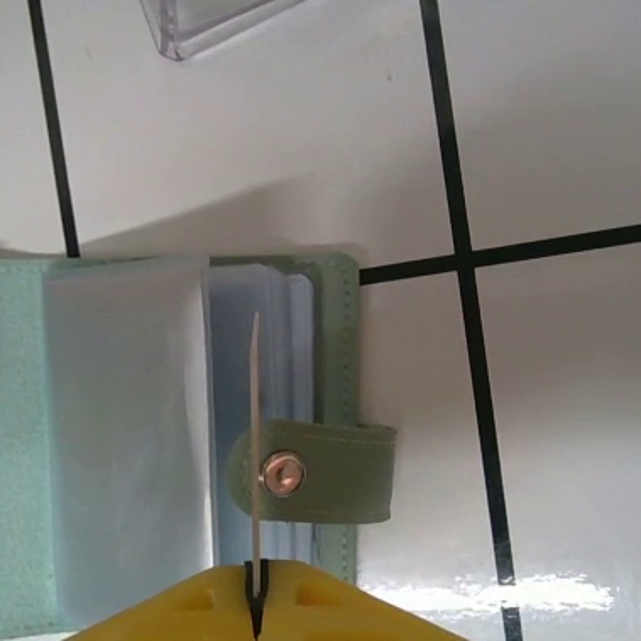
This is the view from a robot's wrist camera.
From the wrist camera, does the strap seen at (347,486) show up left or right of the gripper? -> right
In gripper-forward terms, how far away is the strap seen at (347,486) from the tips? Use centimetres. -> 5.0
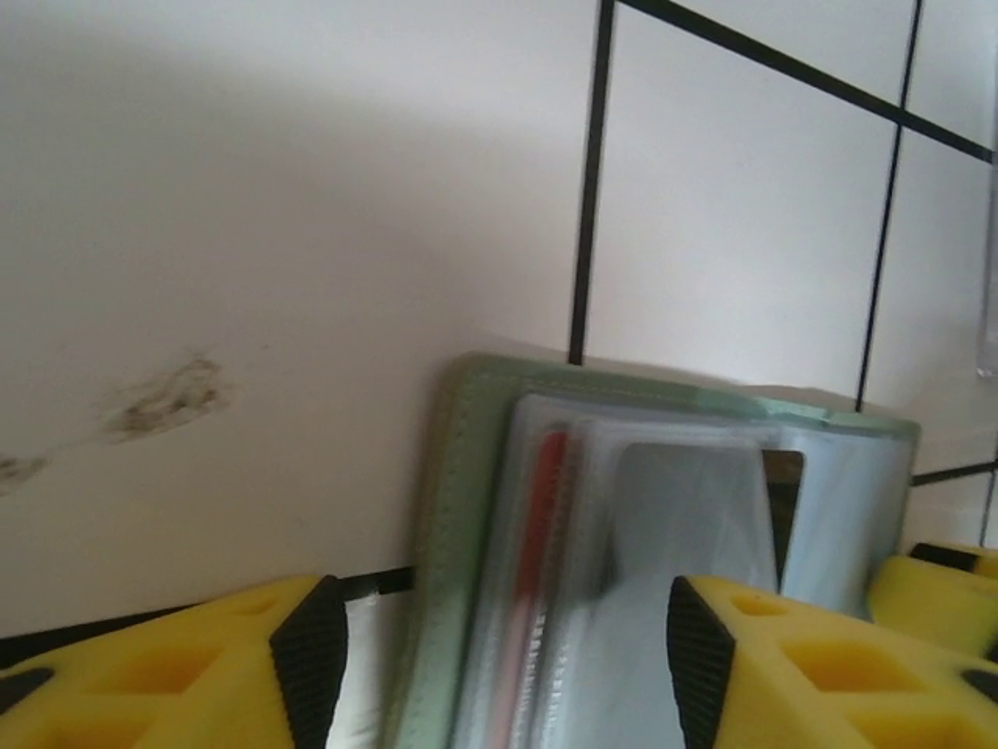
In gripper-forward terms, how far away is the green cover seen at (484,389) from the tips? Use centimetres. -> 2.1
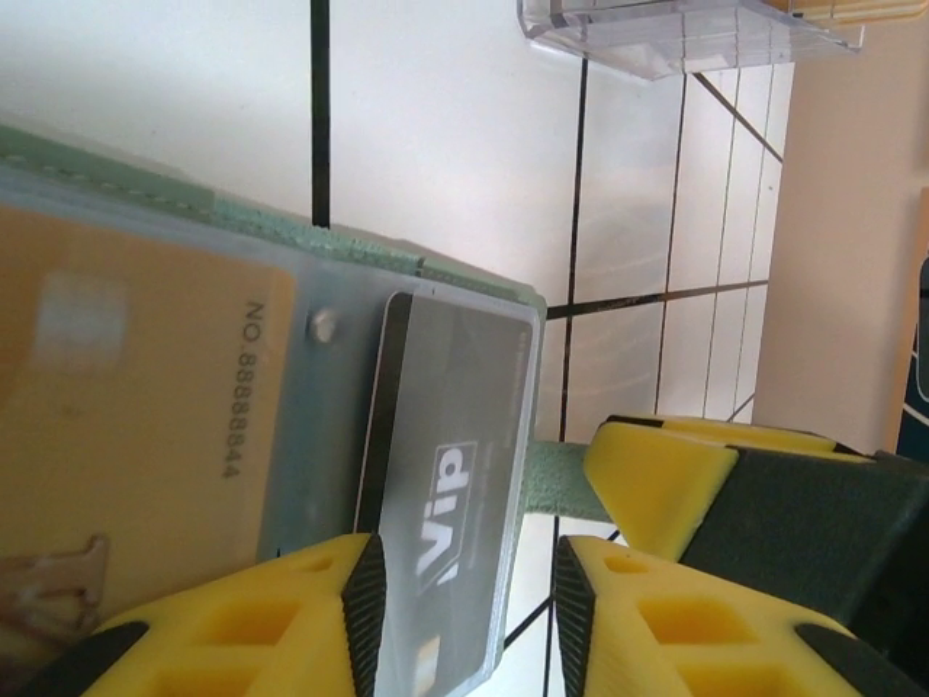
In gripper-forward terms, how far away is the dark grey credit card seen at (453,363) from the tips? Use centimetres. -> 3.4
